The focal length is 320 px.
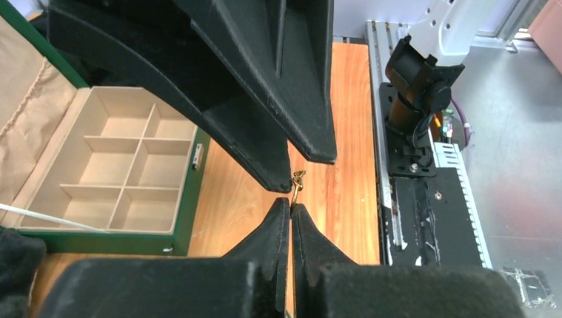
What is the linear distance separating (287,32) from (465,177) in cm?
43.4

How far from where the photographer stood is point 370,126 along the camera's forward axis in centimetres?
51.9

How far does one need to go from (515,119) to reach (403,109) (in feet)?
0.791

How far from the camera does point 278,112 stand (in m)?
0.112

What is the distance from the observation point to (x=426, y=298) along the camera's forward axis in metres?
0.031

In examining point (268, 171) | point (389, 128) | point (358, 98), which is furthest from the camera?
point (358, 98)

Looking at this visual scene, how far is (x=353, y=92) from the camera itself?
22.31 inches

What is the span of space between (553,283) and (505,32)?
1.765 feet

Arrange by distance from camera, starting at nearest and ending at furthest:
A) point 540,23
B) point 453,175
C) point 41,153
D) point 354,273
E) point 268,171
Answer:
1. point 354,273
2. point 268,171
3. point 41,153
4. point 453,175
5. point 540,23

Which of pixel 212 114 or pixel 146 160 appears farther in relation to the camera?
pixel 146 160

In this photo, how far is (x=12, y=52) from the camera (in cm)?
38.9

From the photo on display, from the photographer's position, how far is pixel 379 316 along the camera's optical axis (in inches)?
1.17

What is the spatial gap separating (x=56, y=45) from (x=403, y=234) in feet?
1.308

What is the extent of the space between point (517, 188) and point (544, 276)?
12.9cm

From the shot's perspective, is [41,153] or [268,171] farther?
[41,153]

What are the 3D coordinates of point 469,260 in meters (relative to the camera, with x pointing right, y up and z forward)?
(0.236, -0.127, 0.384)

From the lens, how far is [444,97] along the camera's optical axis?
0.407m

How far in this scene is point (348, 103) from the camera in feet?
1.804

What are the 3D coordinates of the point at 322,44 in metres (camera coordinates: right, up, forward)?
(0.018, 0.048, 0.135)

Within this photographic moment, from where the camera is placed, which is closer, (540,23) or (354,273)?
(354,273)

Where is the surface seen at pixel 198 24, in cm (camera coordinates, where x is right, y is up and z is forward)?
(-2.9, 4.7, 11.5)

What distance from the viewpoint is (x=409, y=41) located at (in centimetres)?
40.2

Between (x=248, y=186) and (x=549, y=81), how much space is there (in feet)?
2.011
